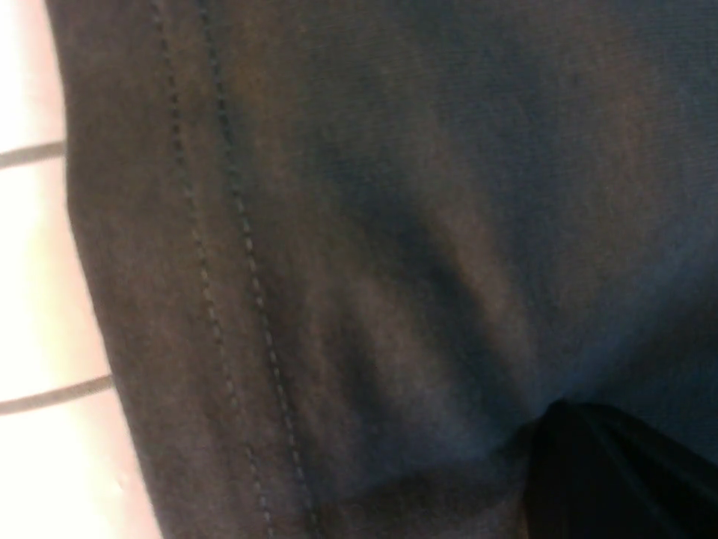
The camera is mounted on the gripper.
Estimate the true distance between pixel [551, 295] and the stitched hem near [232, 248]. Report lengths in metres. 0.050 m
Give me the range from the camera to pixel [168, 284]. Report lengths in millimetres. 102 mm
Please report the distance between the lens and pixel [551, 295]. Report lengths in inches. 4.2 in
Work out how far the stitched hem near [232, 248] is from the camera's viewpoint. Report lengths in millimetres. 102 mm
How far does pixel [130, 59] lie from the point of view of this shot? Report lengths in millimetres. 104 mm
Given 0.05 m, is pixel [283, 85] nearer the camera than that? Nope
